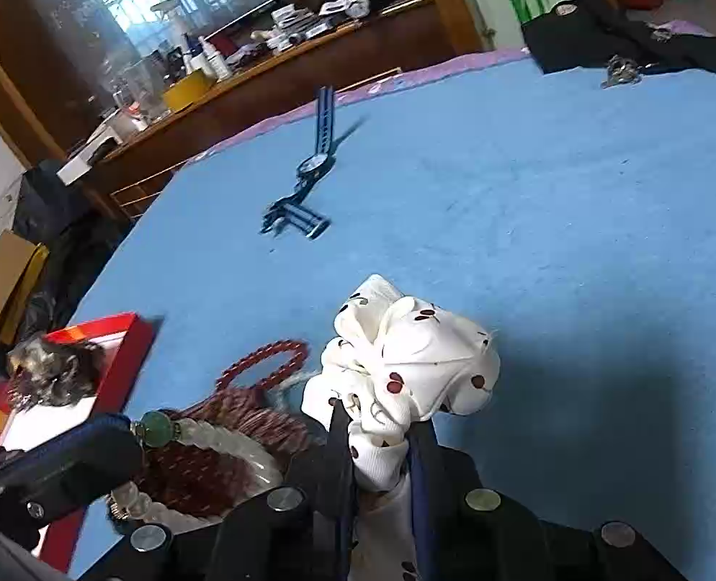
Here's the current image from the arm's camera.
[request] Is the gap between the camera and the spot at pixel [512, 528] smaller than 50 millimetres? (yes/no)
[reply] No.
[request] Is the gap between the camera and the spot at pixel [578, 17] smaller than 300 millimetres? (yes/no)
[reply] No.
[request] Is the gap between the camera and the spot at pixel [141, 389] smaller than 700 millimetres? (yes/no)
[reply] Yes.
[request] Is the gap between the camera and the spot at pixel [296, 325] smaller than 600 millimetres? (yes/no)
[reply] Yes.
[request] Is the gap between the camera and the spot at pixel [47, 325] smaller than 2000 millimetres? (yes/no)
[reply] Yes.
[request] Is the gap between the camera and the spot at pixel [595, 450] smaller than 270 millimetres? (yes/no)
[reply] Yes.
